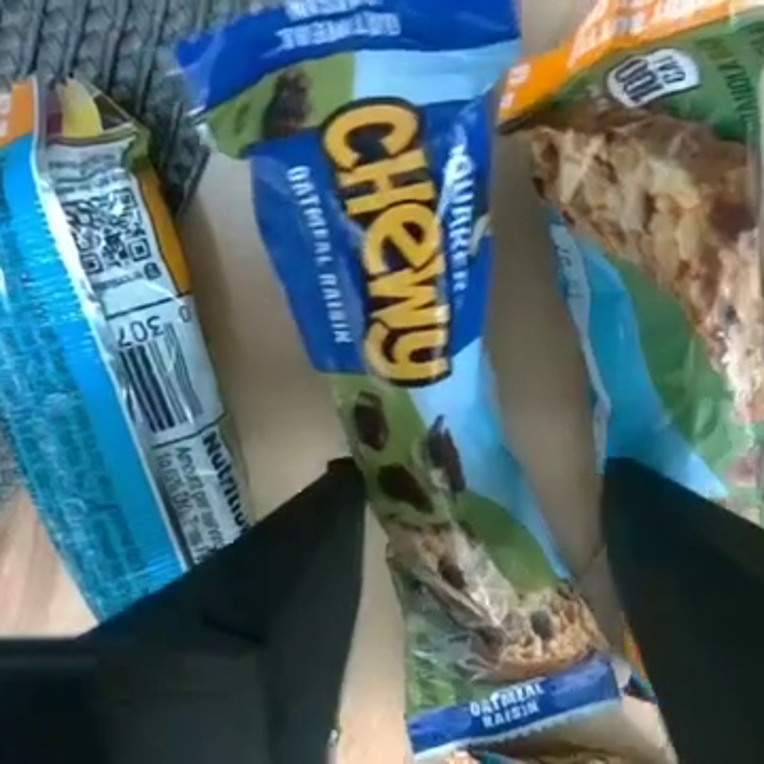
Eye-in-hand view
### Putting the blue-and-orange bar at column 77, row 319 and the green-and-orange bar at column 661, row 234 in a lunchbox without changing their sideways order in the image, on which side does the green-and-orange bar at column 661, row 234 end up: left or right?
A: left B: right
B

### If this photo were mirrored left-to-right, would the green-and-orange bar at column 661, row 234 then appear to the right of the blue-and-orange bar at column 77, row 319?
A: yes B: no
B

